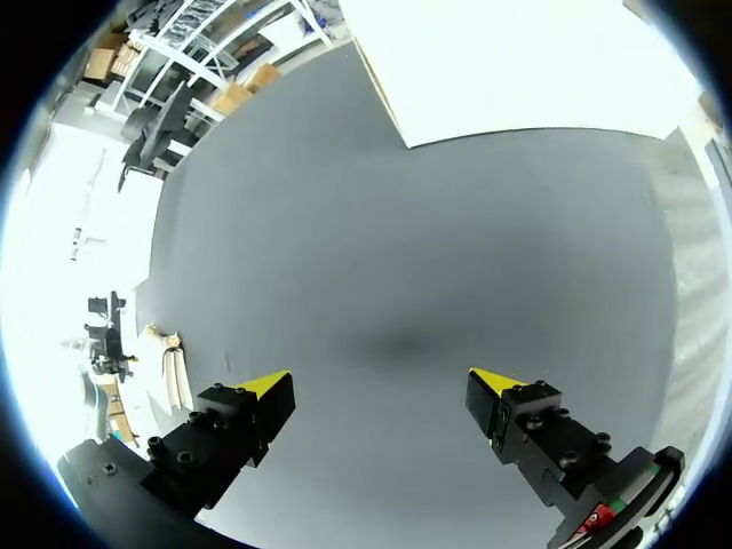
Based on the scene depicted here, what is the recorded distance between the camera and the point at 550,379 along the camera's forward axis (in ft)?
0.497

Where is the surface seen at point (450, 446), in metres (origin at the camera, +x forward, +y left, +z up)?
(0.174, -0.063, -0.145)

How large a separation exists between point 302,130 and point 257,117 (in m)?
0.153

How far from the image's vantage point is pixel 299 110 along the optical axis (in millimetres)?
273

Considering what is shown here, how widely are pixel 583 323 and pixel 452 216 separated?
14.7 centimetres

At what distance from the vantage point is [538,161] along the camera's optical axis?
165 mm

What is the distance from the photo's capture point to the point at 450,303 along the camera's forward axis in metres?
0.187

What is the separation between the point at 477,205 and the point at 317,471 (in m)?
0.330

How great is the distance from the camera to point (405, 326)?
0.198 m

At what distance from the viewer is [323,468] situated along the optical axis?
0.214 metres

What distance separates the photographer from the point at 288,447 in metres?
0.232

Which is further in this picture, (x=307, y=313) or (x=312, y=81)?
(x=312, y=81)

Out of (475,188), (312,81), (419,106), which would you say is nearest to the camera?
(419,106)

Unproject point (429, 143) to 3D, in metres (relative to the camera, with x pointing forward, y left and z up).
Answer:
(0.203, -0.048, 0.136)

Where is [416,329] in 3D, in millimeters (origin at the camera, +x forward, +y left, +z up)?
(195, -30, -38)

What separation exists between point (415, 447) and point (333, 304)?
0.157 metres

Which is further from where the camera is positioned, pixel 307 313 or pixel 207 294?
pixel 207 294

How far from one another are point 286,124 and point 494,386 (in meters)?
0.383

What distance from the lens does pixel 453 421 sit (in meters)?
0.176

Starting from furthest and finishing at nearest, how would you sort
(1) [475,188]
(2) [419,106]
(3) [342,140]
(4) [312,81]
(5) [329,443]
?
(4) [312,81] > (3) [342,140] > (5) [329,443] > (1) [475,188] > (2) [419,106]

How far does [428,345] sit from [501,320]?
0.206 ft

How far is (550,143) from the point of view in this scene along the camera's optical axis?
160 mm
